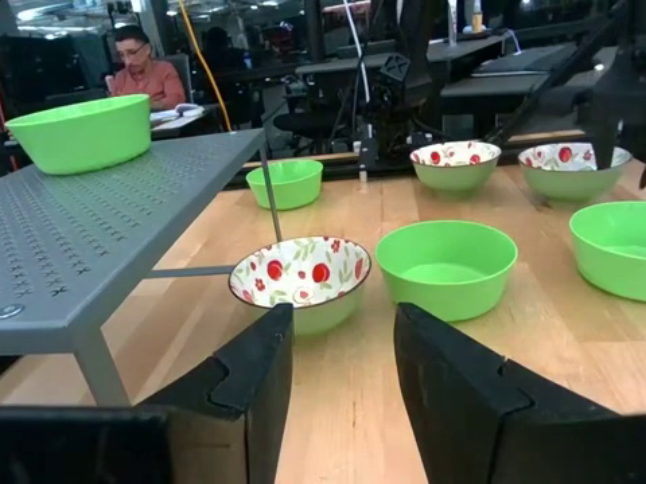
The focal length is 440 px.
<question>What's the range from the camera to the patterned bowl located at [299, 274], in inches?</question>
<answer>17</answer>
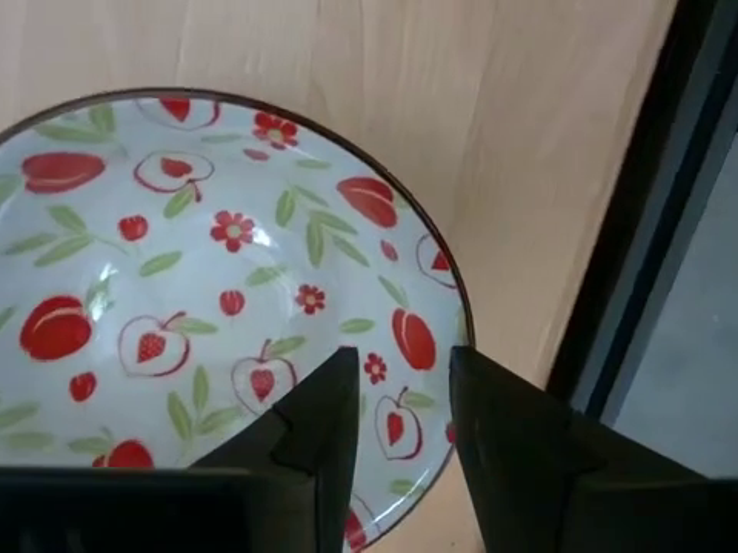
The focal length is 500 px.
<question>What's the range from the camera to the black frame rail located at [648, 231], in inches?</question>
<answer>6</answer>
